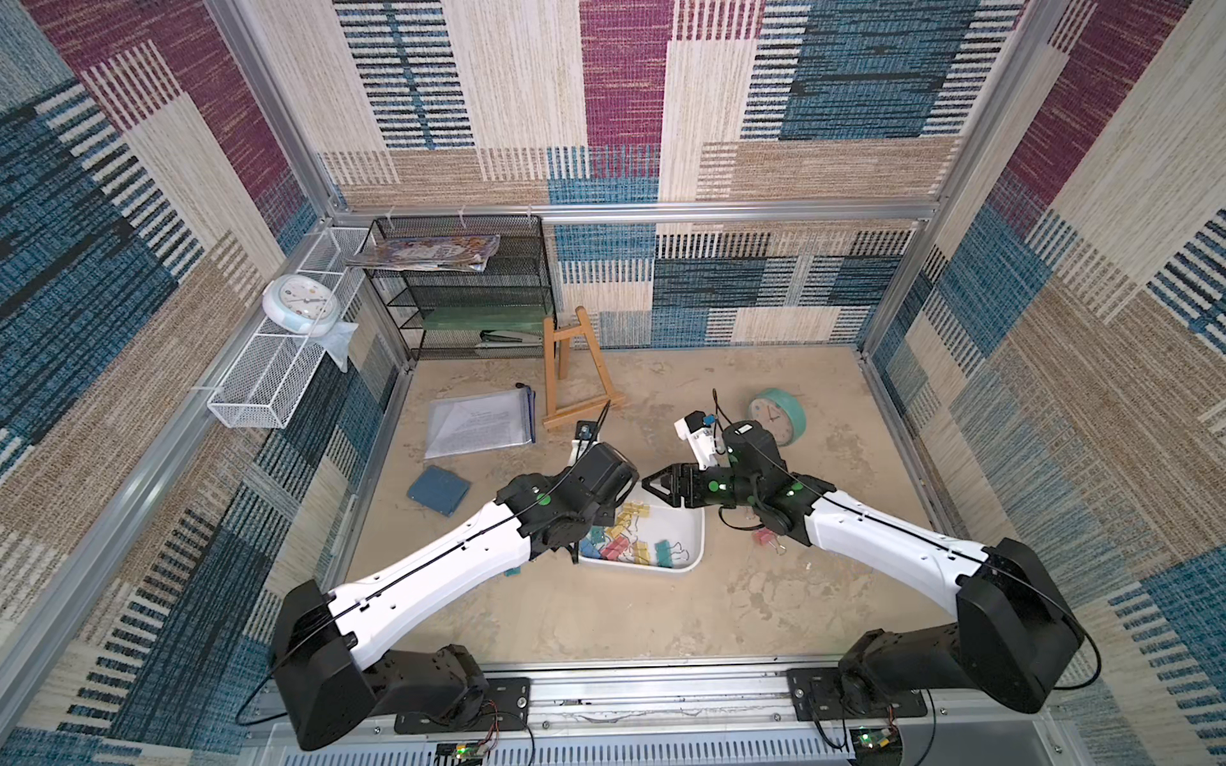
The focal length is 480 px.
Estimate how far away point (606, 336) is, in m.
1.233
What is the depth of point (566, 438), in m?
1.068
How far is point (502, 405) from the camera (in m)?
1.119
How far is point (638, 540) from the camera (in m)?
0.913
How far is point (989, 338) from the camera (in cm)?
86.3
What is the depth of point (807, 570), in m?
0.877
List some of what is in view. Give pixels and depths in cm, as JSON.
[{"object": "blue folded cloth", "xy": [433, 483], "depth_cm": 98.1}, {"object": "wooden mini easel", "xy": [578, 383], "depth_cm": 116.9}, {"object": "clear zip document pouch", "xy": [459, 426], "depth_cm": 108.1}, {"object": "black stapler on shelf", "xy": [488, 334], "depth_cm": 112.1}]
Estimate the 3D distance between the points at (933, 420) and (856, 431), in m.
0.151
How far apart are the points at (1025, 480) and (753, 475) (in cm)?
51.3
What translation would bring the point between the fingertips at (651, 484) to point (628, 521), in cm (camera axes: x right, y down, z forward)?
-3.7, 9.5, 12.9
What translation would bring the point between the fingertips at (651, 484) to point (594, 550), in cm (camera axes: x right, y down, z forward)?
-10.0, 13.6, 8.0
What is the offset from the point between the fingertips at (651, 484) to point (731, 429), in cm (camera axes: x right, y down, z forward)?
10.4, -10.0, -12.5
